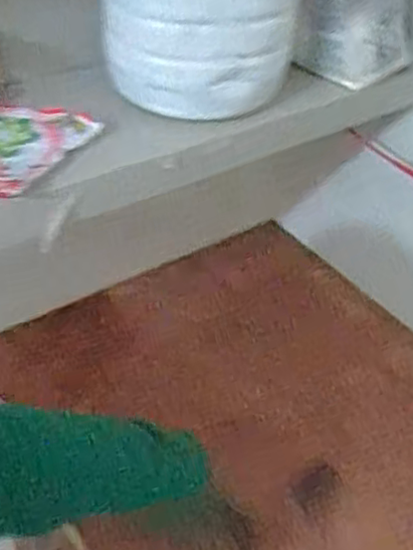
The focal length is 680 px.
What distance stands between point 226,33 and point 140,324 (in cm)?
39.2

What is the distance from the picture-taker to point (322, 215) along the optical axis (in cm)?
95.4

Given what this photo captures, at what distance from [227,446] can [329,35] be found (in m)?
0.456

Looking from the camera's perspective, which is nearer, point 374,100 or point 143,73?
point 143,73

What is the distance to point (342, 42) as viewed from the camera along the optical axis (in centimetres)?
63.8

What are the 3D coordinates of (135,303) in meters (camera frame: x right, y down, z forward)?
(-0.086, 0.035, 0.832)

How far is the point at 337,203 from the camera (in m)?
0.932

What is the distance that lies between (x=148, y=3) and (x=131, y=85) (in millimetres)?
68

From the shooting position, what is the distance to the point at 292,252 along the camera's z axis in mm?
919

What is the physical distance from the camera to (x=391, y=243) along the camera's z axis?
97.8cm

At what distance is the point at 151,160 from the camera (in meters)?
0.546

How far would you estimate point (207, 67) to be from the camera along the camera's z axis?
0.545 meters

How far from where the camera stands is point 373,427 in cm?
77.2

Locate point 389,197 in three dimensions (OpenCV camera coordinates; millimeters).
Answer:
(244, -104, 910)

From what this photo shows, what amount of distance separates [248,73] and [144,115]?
0.096m

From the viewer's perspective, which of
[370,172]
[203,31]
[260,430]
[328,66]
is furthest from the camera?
[370,172]

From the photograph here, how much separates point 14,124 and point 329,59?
0.991ft

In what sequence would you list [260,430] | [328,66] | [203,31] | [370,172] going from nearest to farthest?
1. [203,31]
2. [328,66]
3. [260,430]
4. [370,172]

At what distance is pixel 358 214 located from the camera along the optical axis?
3.105ft

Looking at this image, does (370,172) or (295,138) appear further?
(370,172)

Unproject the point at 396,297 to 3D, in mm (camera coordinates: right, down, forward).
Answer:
(289, 34, 1047)

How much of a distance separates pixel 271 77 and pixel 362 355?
38.8 cm

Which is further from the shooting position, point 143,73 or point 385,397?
point 385,397
